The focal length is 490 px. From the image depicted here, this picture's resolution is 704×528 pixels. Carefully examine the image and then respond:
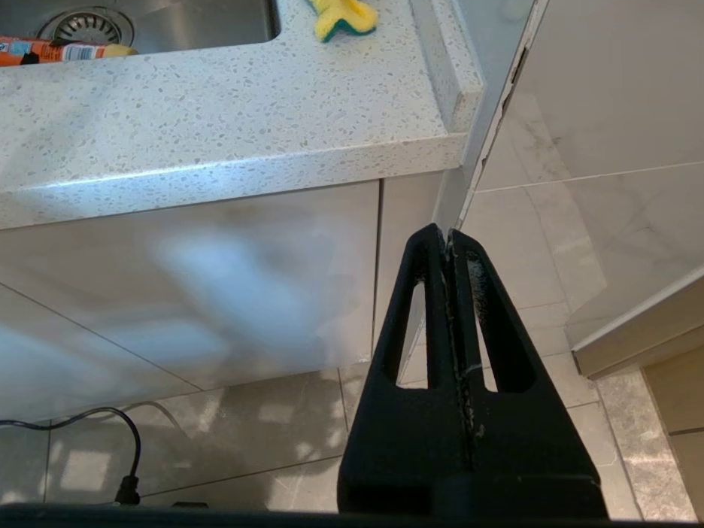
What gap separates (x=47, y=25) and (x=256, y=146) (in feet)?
1.834

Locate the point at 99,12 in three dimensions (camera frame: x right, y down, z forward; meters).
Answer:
(-0.345, -0.346, 0.698)

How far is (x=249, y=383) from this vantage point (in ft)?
3.586

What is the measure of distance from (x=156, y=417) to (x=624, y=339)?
0.985 meters

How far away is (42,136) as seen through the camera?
1.079 feet

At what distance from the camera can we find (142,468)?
107.7cm

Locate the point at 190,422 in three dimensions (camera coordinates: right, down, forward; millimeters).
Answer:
(-349, 345, 1091)

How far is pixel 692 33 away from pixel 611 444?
1038mm

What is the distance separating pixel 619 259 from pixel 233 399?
840mm

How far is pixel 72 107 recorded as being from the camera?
0.338 meters

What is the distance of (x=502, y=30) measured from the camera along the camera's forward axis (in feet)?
0.831

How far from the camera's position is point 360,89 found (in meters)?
0.342

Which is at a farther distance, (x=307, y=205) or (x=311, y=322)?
(x=311, y=322)

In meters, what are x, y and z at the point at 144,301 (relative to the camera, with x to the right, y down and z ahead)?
(-0.224, 0.041, 0.548)

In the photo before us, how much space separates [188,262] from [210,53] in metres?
0.196

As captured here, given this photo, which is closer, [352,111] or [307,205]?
[352,111]

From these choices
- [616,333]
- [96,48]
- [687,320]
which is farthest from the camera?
[616,333]

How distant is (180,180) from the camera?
0.328m

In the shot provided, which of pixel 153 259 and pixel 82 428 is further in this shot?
pixel 82 428

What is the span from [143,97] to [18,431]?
1.093 metres

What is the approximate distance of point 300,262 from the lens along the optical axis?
518 mm

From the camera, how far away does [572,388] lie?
106.9 centimetres

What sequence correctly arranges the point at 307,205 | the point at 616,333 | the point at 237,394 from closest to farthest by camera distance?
the point at 307,205 < the point at 616,333 < the point at 237,394
